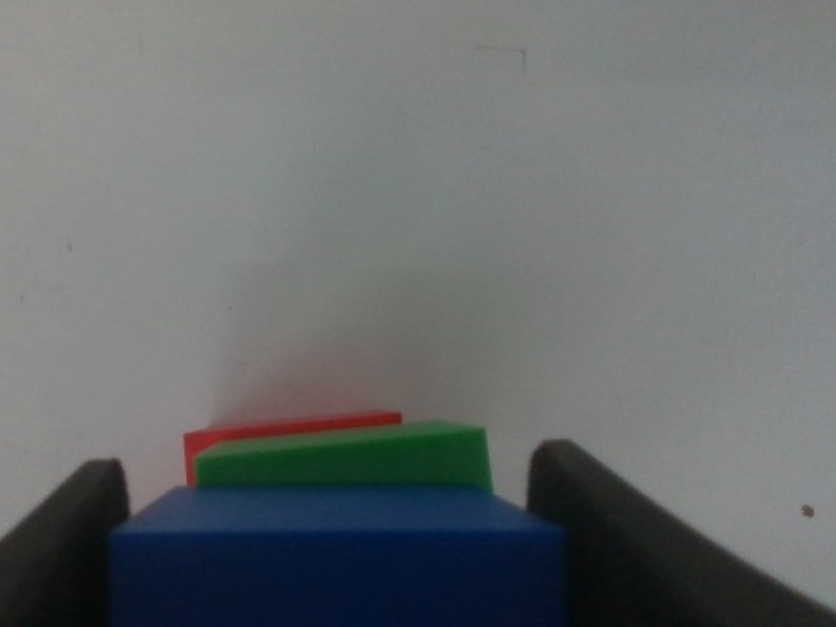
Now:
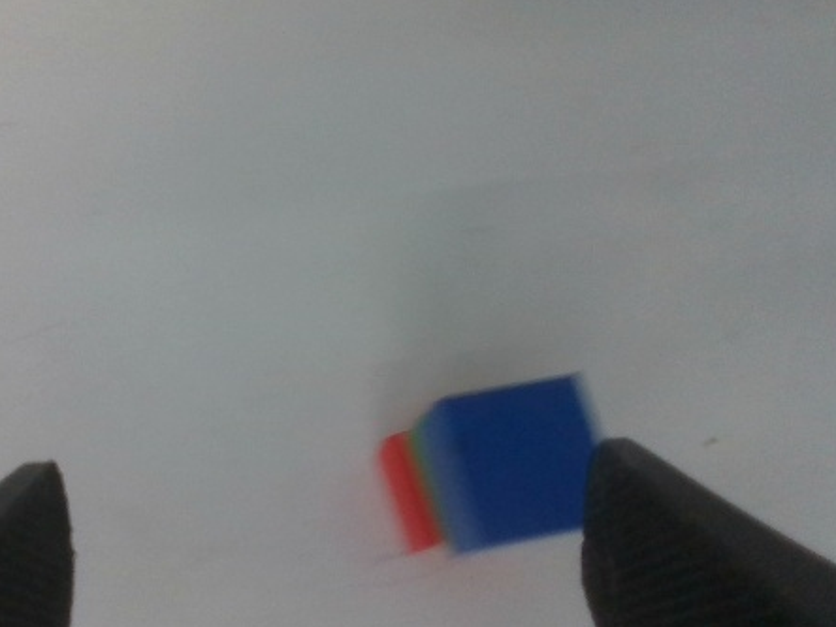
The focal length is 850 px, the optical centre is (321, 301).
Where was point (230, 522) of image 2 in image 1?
out of view
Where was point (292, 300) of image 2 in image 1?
[90, 87]
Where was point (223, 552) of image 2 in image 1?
out of view
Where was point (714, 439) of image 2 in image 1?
[770, 477]
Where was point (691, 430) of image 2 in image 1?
[735, 453]
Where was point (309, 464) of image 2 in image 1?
[55, 385]
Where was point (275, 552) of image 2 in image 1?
out of view
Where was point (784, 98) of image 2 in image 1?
out of view
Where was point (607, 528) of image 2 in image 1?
on the gripper
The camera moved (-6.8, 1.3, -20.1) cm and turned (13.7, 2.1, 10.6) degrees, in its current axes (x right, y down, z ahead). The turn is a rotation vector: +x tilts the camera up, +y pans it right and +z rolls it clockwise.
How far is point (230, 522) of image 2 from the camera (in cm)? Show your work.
Same point in image 1: out of view, so can't triangulate
Depth ≈ 42.0 cm
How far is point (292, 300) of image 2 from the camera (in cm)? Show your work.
Same point in image 1: (90, 87)
Lens distortion: small
With the camera's turn undone = (90, 87) rotated by (-13.7, -2.1, -10.6) degrees = (46, 340)
Shift in x = 46 - 292 = -246 px
Pixels from centre = 46 - 321 = -275 px
Depth = (focal length * move right - pixels from centre * move ahead) / shift = (850 * (-6.8) - (-275) * (-20.1)) / (-246) = (-5780 - 5527.5) / (-246) = -11307.5 / (-246) = 46.0 cm
